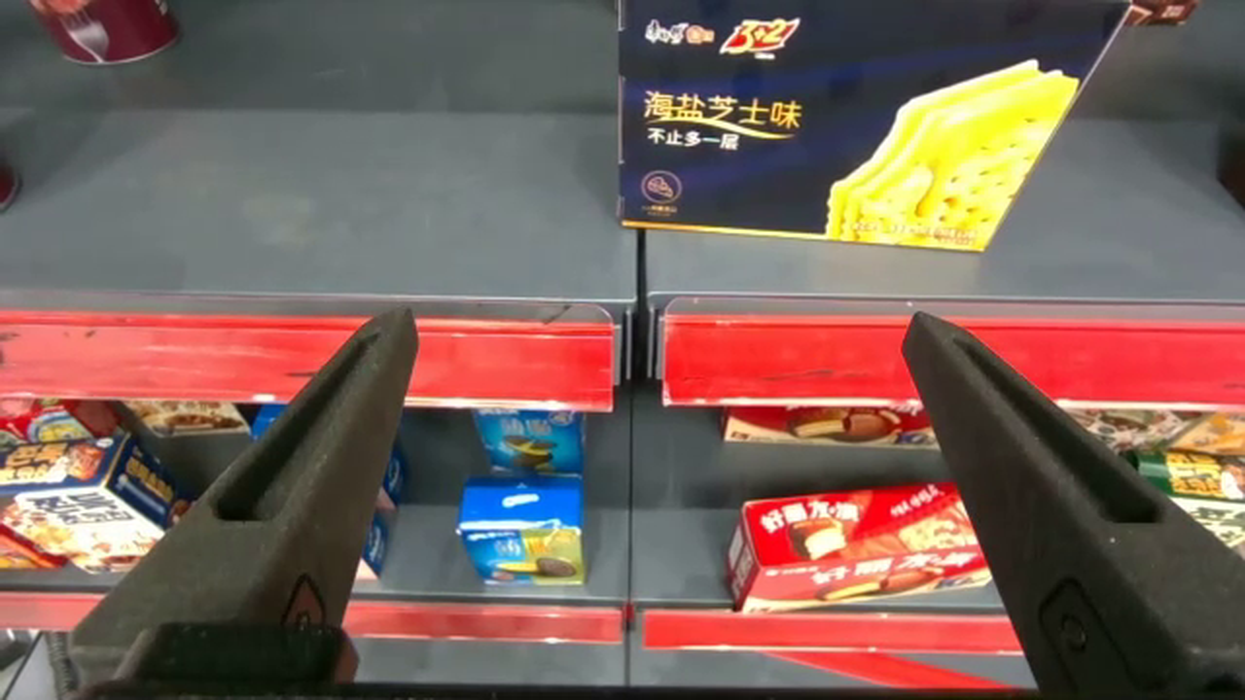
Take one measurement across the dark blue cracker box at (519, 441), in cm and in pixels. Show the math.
Real span ≈ 9.7 cm
Opposite edges: (483, 441), (582, 441)
Span in the image = 582 - 483 = 99 px
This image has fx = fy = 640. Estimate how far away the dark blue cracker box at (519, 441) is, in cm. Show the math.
Distance = focal length · real span / span in the image = 640 · 9.7 / 99 = 62.7 cm
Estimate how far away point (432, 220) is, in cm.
29.4
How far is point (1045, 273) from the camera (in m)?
0.264
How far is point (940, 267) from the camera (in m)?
0.267
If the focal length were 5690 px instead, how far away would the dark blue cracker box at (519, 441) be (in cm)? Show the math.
Distance = focal length · real span / span in the image = 5690 · 9.7 / 99 = 557.5 cm
